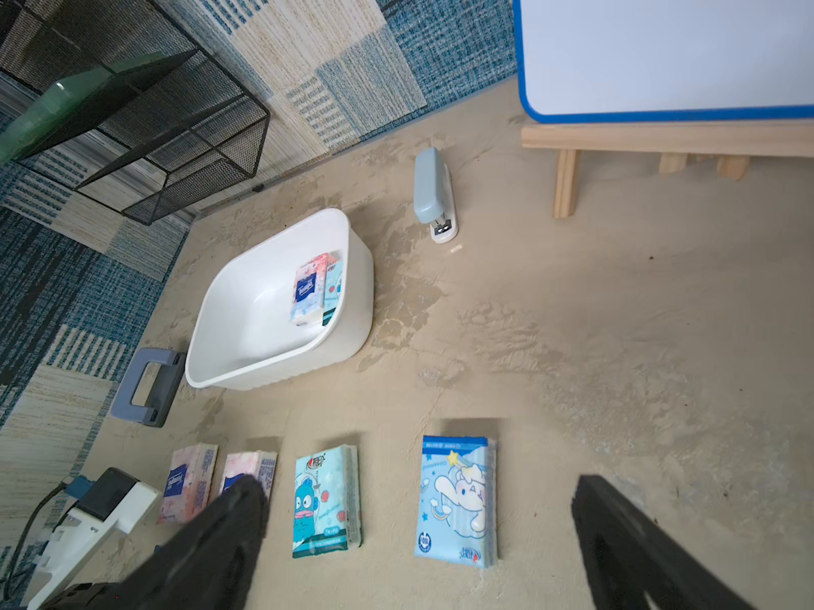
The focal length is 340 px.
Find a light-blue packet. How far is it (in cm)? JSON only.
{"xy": [456, 507], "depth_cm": 23.3}
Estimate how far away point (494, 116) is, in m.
0.41
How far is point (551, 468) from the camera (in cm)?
23.9
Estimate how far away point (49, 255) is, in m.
0.62
